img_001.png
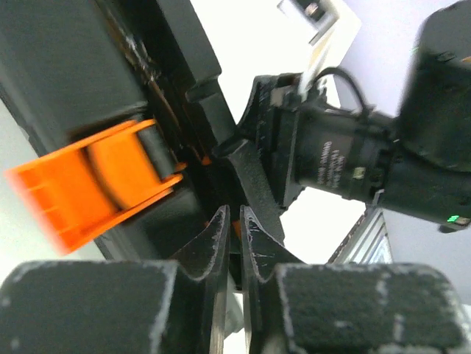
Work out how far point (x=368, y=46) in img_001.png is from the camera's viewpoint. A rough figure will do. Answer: 60 centimeters
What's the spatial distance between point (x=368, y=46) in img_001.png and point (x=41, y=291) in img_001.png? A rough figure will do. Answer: 70 centimeters
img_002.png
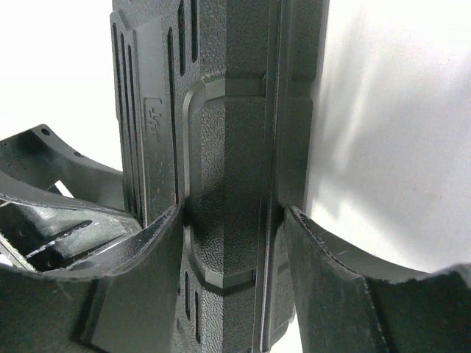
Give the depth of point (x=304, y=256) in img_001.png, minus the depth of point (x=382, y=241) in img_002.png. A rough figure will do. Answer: 34 centimeters
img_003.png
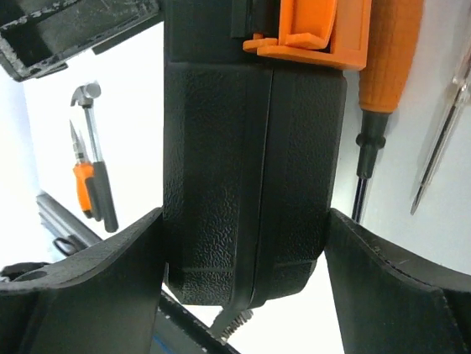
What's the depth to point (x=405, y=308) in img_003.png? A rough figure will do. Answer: 7 centimeters
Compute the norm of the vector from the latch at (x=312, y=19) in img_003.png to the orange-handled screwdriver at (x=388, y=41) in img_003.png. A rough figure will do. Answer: 9 centimeters
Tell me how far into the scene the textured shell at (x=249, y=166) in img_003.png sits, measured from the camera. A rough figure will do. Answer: 12 centimeters
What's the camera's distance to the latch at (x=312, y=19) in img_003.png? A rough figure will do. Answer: 10 centimeters
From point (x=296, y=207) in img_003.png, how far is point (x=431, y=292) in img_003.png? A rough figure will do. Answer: 7 centimeters
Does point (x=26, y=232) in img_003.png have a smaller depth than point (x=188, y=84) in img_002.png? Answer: no
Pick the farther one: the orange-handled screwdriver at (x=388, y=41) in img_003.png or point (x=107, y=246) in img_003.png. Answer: the orange-handled screwdriver at (x=388, y=41) in img_003.png
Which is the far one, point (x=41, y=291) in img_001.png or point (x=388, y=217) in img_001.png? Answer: point (x=388, y=217) in img_001.png
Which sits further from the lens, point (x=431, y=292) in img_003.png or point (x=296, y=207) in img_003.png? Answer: point (x=296, y=207) in img_003.png
